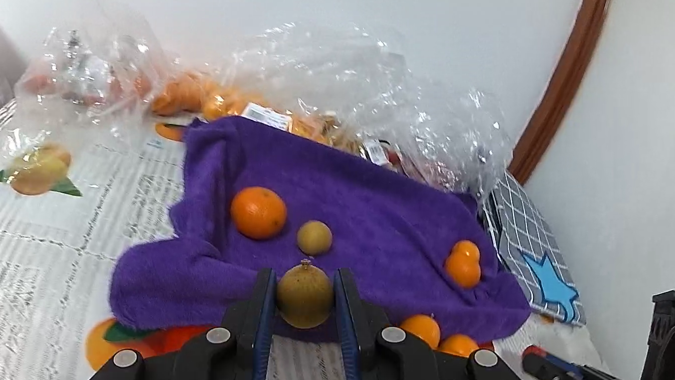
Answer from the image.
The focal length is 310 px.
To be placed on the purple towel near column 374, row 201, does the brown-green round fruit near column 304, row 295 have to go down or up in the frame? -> up
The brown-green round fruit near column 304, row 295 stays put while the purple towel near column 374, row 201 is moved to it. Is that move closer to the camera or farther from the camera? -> closer
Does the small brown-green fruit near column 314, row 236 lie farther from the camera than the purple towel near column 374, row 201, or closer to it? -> closer
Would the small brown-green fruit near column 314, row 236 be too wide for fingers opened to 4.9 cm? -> no
